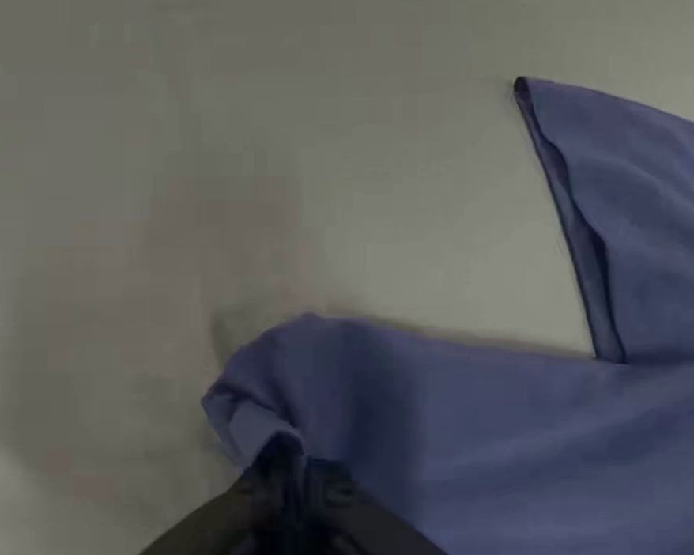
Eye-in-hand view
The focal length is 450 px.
Say the depth of the surface at <672, 69>. Use inches.
~10.5in
Work out how far the surface at <324, 239> is from the surface at <35, 69>. Use inches.
~7.1in
How much distance separates the camera from the surface at <339, 232> in inches?
~6.9in
Which is closer to the camera if you compare the surface at <324, 239> and the surface at <92, 10>?
The surface at <324, 239>
How far off is the surface at <35, 69> from whoever took this picture in inches?
~7.0in
